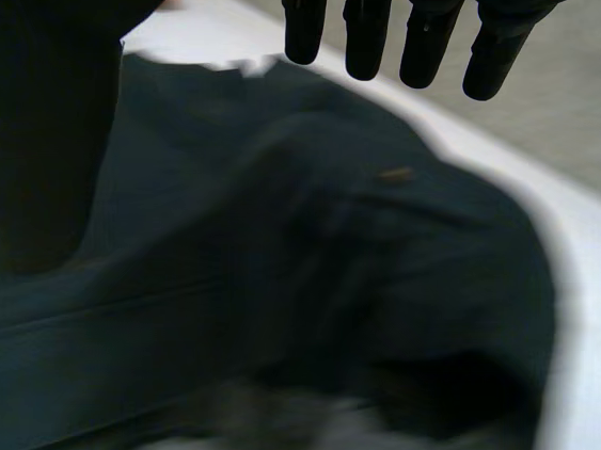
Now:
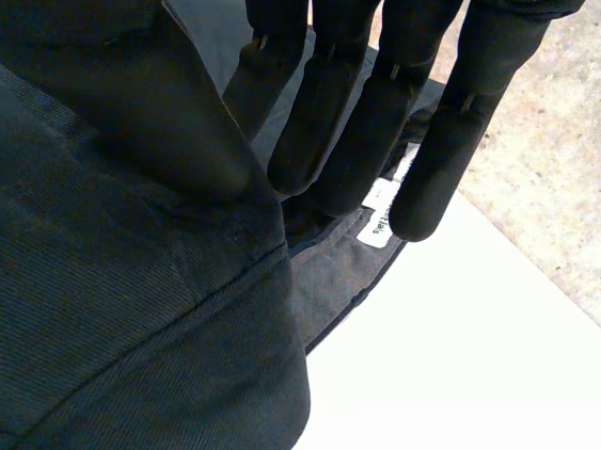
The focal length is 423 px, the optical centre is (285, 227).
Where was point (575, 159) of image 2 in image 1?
[573, 74]
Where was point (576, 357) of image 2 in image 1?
out of view
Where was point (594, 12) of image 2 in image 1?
out of view
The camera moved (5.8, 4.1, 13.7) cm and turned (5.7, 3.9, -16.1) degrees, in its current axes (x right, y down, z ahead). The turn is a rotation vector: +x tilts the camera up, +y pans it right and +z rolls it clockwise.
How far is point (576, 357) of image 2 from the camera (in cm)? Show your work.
In image 1: out of view, so can't triangulate
Depth ≈ 39.9 cm
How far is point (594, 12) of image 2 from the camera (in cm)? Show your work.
In image 1: out of view, so can't triangulate
Depth ≈ 47.3 cm
